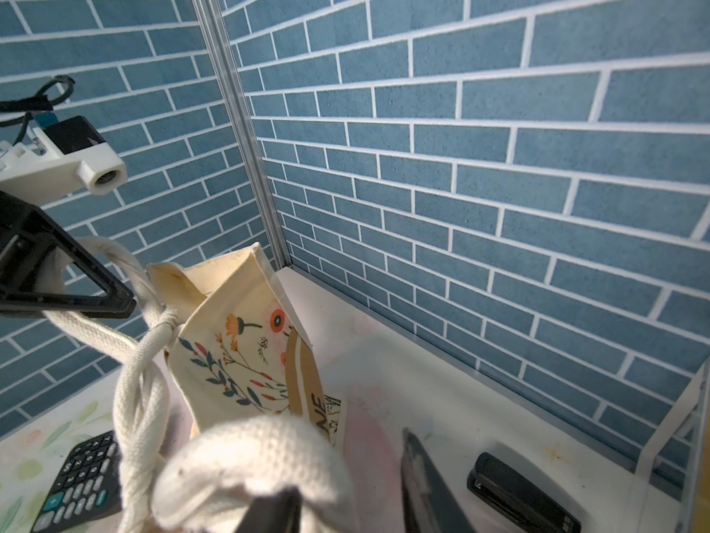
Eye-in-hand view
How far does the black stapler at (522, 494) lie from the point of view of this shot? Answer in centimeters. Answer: ~31.1 centimeters
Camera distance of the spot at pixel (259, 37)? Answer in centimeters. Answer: ~53.4 centimeters
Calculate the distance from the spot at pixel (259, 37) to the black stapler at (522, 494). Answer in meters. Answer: ~0.723 meters
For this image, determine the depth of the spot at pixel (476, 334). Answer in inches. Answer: ~18.8 inches
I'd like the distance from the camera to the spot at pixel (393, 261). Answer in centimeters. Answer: ~54.2 centimeters
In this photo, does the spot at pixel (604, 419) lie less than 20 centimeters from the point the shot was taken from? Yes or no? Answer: No
